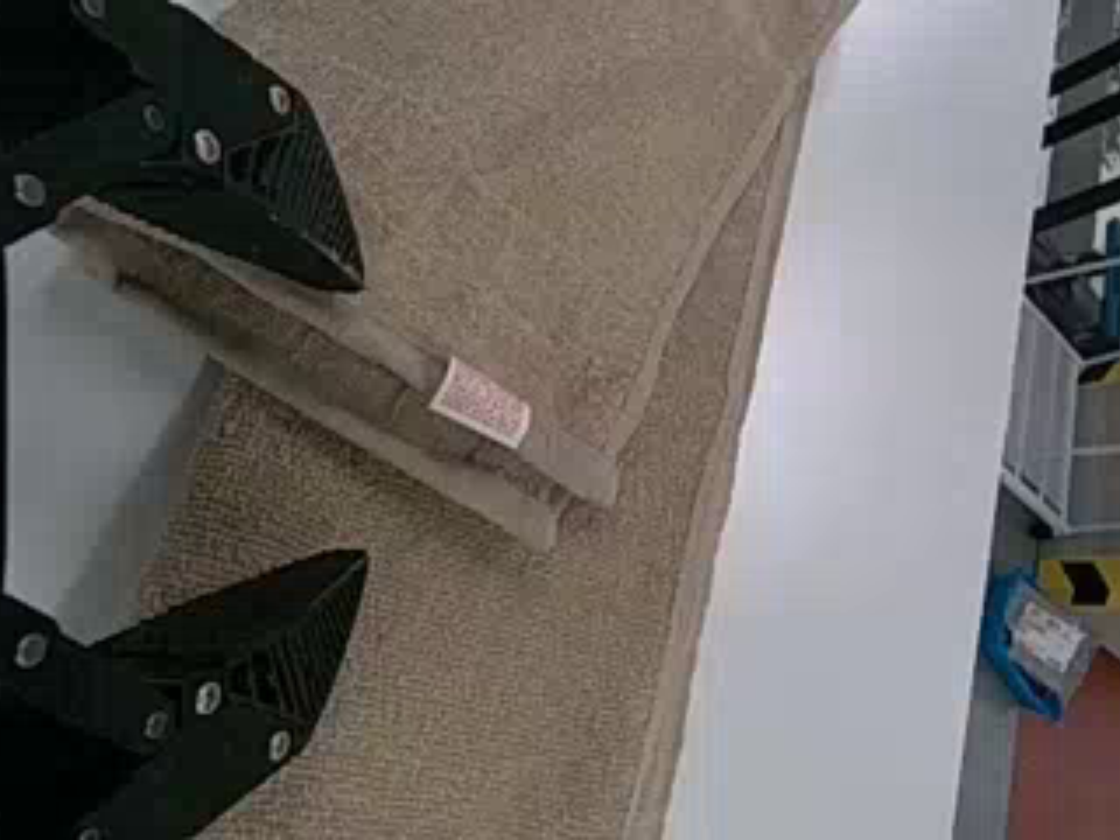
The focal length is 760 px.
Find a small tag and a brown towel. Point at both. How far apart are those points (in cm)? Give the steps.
Small tag: at (474, 400), depth ≈ 20.9 cm
Brown towel: at (498, 736), depth ≈ 21.5 cm
Difference in the image plane ≈ 9.6 cm
Depth difference = 21.5 - 20.9 = 0.6 cm
Total distance = sqrt(difference in the image plane^2 + depth difference^2) = sqrt(9.6^2 + 0.6^2) = 9.6 cm
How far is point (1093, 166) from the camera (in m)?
2.628
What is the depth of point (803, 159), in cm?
36.1
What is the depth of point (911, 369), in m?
0.385
